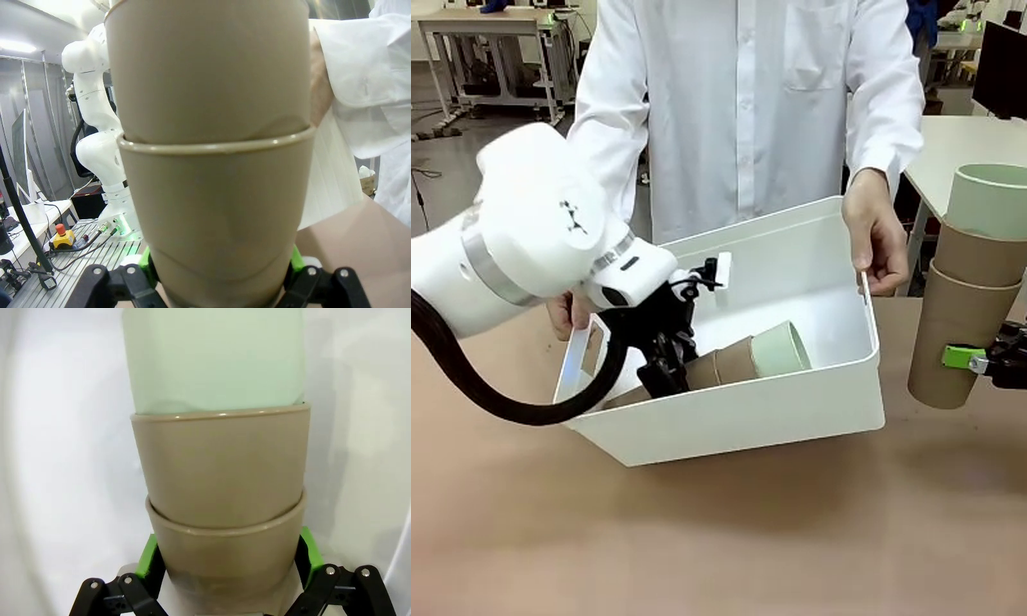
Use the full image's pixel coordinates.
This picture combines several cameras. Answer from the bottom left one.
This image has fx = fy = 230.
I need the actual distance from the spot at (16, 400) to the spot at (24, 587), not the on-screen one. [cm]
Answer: 16.9 cm
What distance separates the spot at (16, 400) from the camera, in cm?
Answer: 12.6 cm
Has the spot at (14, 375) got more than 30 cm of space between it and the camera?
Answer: nope
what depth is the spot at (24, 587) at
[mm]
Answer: 150 mm
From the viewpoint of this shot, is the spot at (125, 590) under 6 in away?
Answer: yep
